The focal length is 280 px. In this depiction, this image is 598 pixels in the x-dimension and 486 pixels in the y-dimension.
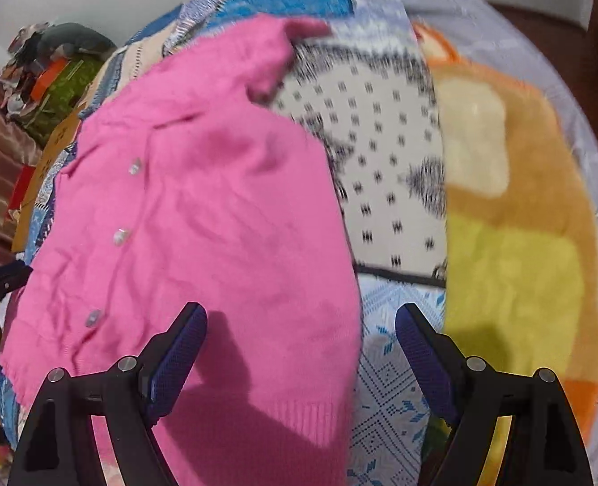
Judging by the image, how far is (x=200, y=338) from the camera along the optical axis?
0.106 meters

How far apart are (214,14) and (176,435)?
0.576 m

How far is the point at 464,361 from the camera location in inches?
2.69

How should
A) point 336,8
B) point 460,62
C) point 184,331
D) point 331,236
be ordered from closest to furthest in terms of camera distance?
point 184,331 < point 331,236 < point 460,62 < point 336,8

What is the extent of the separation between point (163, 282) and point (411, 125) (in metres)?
0.199

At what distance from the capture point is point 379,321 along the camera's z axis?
129mm

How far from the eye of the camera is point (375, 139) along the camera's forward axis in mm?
184

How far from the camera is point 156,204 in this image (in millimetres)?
159

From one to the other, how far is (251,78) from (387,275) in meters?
0.184

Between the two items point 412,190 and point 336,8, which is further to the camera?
point 336,8

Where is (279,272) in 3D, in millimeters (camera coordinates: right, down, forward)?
(-10, 15, 137)

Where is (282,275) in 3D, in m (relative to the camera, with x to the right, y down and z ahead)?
(-0.008, 0.016, 0.136)

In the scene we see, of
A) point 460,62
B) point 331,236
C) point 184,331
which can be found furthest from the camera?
point 460,62

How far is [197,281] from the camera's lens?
136mm

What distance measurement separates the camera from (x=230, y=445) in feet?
0.316

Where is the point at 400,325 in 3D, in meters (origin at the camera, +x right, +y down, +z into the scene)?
(0.042, 0.034, 0.106)

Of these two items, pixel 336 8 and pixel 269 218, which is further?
pixel 336 8

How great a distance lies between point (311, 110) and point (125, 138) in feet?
0.566

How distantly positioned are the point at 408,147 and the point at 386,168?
26 millimetres

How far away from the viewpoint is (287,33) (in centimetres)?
20.9

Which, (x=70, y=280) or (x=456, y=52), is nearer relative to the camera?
(x=70, y=280)

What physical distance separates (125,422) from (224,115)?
0.609 feet

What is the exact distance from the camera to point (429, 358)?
7.7cm
